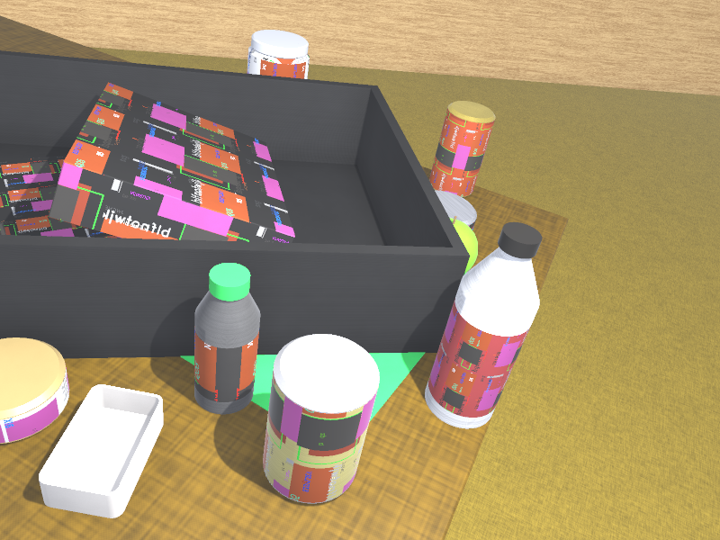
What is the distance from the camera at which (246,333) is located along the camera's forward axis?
472 millimetres

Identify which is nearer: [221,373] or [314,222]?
[221,373]

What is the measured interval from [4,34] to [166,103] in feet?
1.718

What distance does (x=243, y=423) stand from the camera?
1.687 ft

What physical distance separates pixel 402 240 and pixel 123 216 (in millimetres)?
304

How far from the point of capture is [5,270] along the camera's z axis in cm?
47.5

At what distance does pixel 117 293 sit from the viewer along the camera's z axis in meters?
0.507

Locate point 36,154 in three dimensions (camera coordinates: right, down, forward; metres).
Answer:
(-0.413, -0.148, 0.794)

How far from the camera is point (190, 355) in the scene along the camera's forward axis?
563 millimetres

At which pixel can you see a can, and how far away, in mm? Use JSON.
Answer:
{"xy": [462, 148], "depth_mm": 841}

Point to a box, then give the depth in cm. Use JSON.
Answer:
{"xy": [168, 176], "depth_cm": 56.3}

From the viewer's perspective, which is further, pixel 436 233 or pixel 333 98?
pixel 333 98

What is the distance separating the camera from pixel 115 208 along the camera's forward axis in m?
0.521

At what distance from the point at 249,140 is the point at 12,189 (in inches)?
10.84

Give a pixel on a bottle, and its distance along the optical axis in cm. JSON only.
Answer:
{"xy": [226, 341], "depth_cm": 46.8}

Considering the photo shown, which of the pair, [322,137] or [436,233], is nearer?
[436,233]

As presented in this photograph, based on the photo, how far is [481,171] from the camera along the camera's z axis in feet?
8.752

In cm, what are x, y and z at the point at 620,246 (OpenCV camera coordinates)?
(98.2, -9.0, 234.4)

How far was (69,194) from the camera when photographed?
1.665 ft

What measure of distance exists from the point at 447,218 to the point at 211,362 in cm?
26.2
